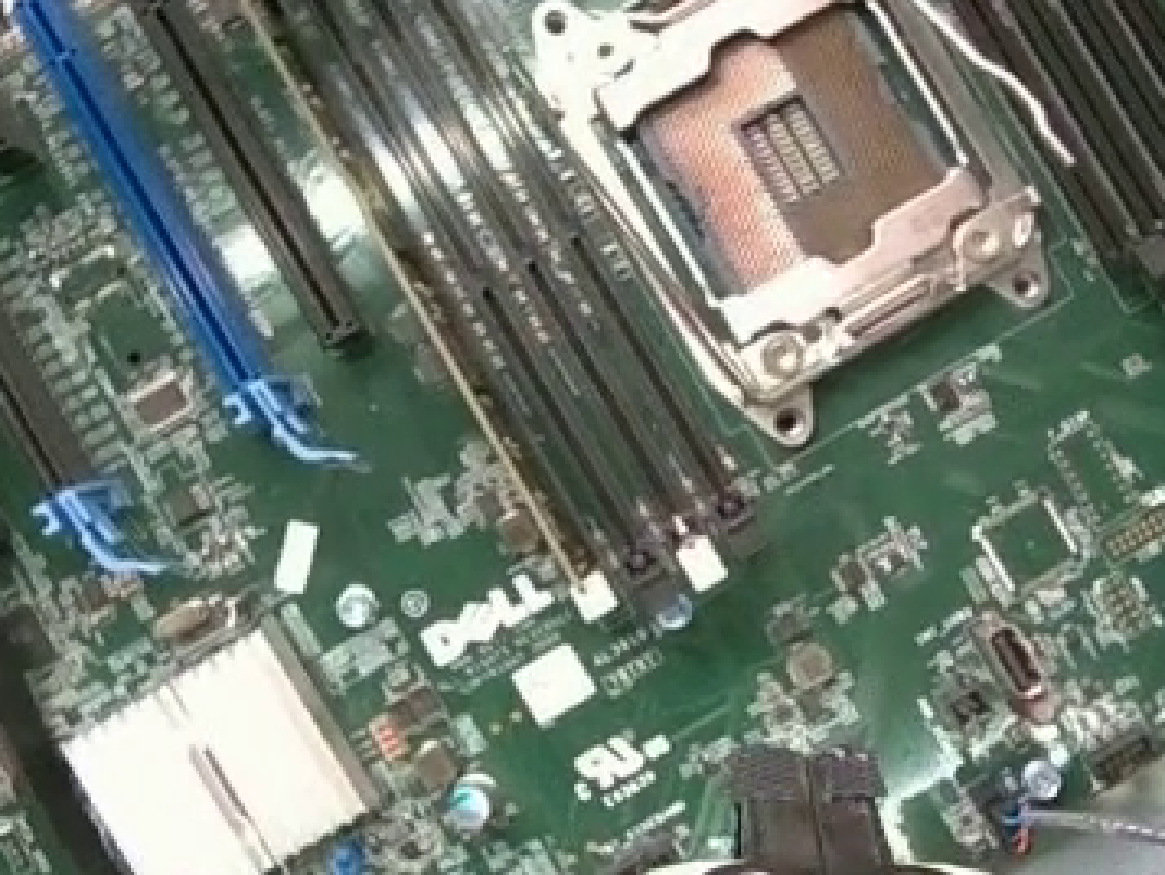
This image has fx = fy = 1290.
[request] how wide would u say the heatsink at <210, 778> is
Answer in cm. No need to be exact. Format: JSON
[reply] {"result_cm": 5}
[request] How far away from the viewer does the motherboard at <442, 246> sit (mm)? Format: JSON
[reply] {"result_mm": 255}
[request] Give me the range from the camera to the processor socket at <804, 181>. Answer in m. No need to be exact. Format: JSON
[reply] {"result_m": 0.26}
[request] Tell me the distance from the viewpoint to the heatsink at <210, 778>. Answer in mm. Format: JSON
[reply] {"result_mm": 242}
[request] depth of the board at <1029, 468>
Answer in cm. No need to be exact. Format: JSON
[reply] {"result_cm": 26}
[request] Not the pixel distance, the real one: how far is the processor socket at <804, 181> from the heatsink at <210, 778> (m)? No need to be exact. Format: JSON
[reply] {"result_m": 0.16}
